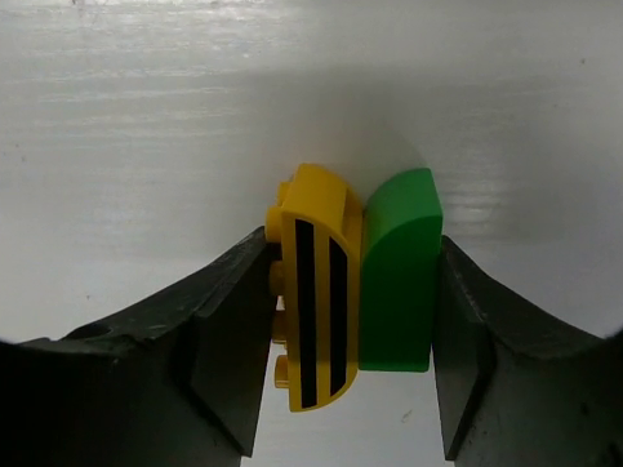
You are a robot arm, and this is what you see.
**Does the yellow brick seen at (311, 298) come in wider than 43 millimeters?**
No

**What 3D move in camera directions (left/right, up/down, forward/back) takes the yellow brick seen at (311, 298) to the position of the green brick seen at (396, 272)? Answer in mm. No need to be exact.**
Right: 21 millimeters, up: 7 millimeters, back: 5 millimeters

